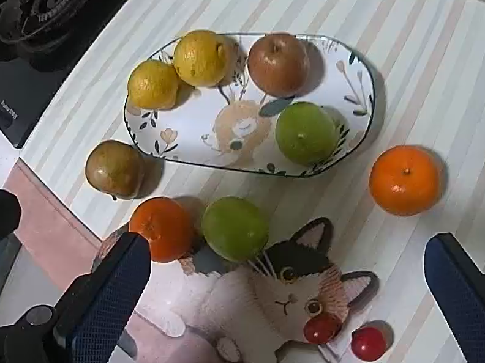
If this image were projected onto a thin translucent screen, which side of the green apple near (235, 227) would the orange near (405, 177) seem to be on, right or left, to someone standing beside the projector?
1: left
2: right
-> 2: right
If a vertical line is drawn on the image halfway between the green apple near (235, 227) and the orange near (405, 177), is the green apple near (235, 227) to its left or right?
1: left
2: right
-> 1: left
